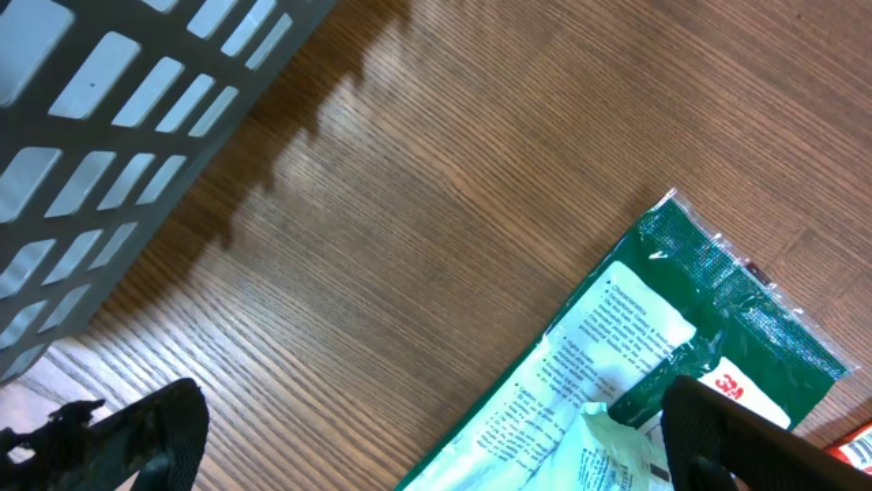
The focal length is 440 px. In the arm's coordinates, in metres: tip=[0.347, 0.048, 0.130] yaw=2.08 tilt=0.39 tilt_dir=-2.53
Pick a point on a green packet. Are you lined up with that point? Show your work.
Green packet: at (671, 314)
Spot straight below the gripper: (446, 292)
Gap right in the picture ≈ 0.113 m
Gap up in the picture ≈ -0.007 m
Picture right, in the arm's axes = (cos(yaw), sin(yaw)) = (cos(2.08), sin(2.08)) = (-0.487, 0.873)
Picture up, in the arm's axes = (-sin(yaw), cos(yaw)) = (-0.873, -0.487)
Move = gap right * picture right + gap up * picture up = 0.113 * (-0.487, 0.873) + (-0.007) * (-0.873, -0.487) = (-0.049, 0.102) m
Goal = tip + move = (0.347, 0.048) + (-0.049, 0.102) = (0.298, 0.150) m
Length of the move = sqrt((-0.049)^2 + 0.102^2) = 0.113 m
Lined up (within 0.02 m)? 0.113 >= 0.02, so no
